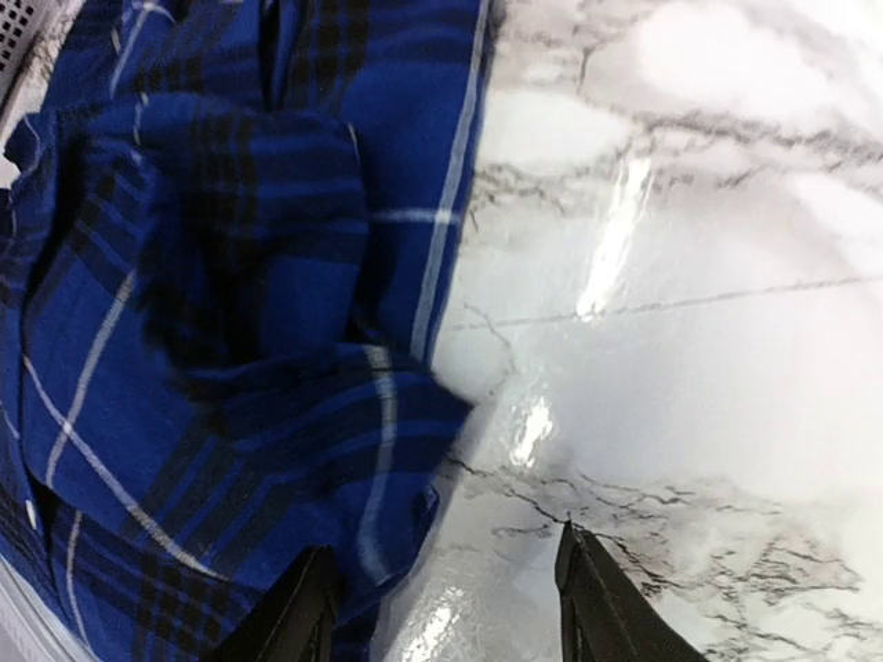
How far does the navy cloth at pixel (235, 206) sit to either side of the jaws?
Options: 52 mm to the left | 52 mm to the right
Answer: 52 mm to the left
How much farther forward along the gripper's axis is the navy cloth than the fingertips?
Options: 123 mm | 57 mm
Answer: 57 mm
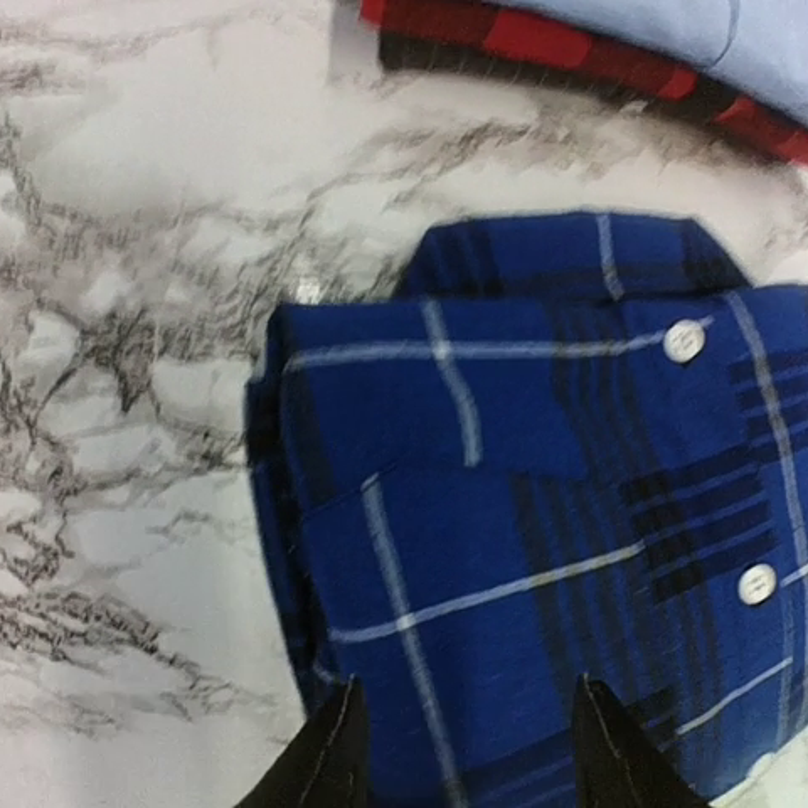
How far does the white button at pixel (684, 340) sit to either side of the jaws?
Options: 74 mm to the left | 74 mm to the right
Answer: 74 mm to the right
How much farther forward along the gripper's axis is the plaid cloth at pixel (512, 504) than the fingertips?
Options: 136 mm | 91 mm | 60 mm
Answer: 60 mm
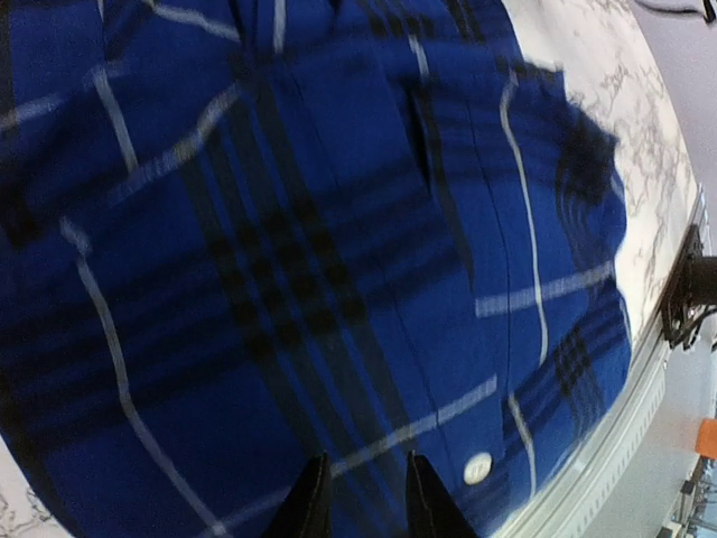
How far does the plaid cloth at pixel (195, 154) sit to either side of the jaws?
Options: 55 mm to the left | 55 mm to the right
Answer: 55 mm to the left
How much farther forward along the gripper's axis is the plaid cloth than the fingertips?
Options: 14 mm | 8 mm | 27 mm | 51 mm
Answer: 51 mm
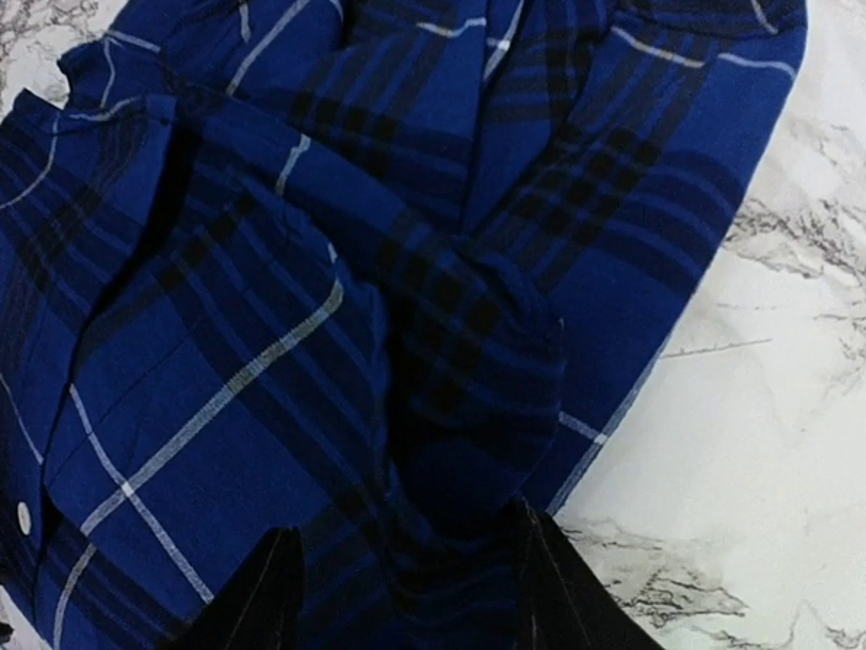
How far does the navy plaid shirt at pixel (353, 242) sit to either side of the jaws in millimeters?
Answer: 9 mm to the left
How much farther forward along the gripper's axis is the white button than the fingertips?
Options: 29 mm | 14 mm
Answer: 29 mm
